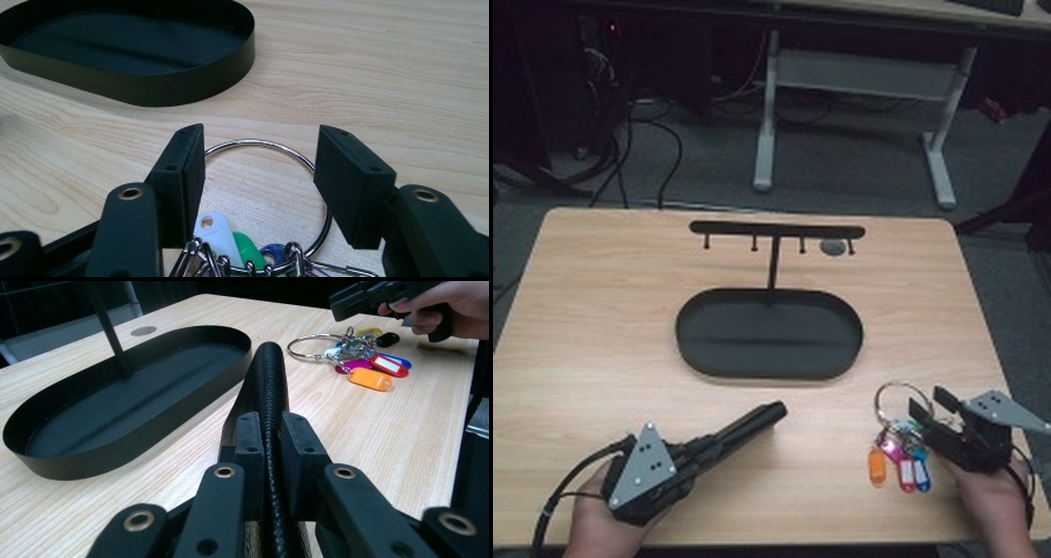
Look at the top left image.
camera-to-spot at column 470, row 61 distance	24.4 centimeters.
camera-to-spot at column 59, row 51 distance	29.5 centimeters.
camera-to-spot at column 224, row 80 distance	22.2 centimeters.
